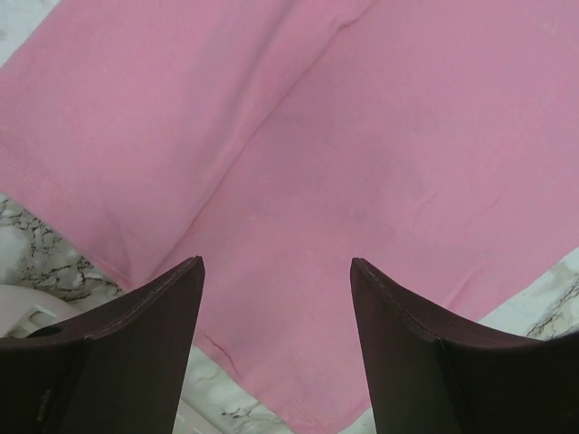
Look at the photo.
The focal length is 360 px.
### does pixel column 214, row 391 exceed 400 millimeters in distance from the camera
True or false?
false

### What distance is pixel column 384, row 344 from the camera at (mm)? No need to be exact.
100 millimeters

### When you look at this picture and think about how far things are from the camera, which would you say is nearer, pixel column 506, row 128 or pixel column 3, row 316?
pixel column 3, row 316

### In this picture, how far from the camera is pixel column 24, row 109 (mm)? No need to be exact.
201 millimeters

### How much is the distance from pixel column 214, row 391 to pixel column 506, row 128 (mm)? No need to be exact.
283 millimeters

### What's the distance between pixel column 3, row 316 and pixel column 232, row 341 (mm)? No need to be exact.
138 millimeters

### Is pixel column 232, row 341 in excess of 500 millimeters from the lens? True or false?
false

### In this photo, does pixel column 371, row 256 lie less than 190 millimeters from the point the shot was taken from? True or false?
false

